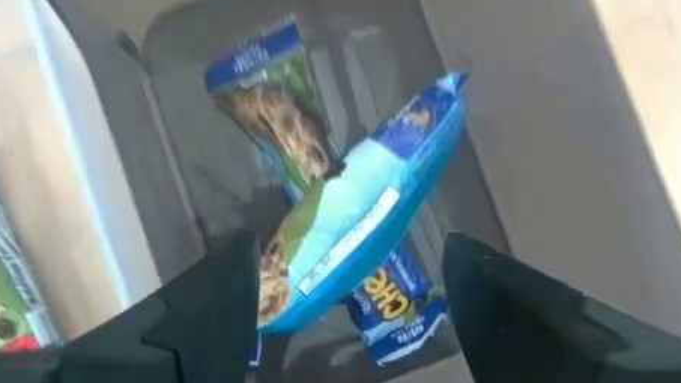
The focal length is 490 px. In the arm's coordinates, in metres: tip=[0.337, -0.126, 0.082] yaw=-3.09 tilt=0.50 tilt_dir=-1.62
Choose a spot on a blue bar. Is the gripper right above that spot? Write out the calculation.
Blue bar: pixel (372, 217)
Going straight down, the gripper lands at: (325, 264)
Error right in the image: about 0.015 m
Error up in the image: about 0.015 m
Image right, in the arm's axes = (cos(yaw), sin(yaw)) = (cos(-3.09), sin(-3.09)) = (-0.999, -0.052)
Image up, in the arm's axes = (-sin(yaw), cos(yaw)) = (0.052, -0.999)
Move = error right * image right + error up * image up = 0.015 * (-0.999, -0.052) + 0.015 * (0.052, -0.999) = (-0.014, -0.016) m
Target = tip + move = (0.337, -0.126) + (-0.014, -0.016) = (0.323, -0.142) m
Length of the move = sqrt((-0.014)^2 + (-0.016)^2) = 0.021 m
Lined up (within 0.02 m)? 0.021 >= 0.02, so no
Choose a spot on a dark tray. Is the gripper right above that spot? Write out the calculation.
Dark tray: pixel (483, 111)
Going straight down, the gripper lands at: (325, 264)
Error right in the image: about 0.066 m
Error up in the image: about 0.060 m
Image right, in the arm's axes = (cos(yaw), sin(yaw)) = (cos(-3.09), sin(-3.09)) = (-0.999, -0.052)
Image up, in the arm's axes = (-sin(yaw), cos(yaw)) = (0.052, -0.999)
Move = error right * image right + error up * image up = 0.066 * (-0.999, -0.052) + 0.060 * (0.052, -0.999) = (-0.063, -0.063) m
Target = tip + move = (0.337, -0.126) + (-0.063, -0.063) = (0.274, -0.189) m
Length of the move = sqrt((-0.063)^2 + (-0.063)^2) = 0.089 m
Lined up (within 0.02 m)? 0.089 >= 0.02, so no
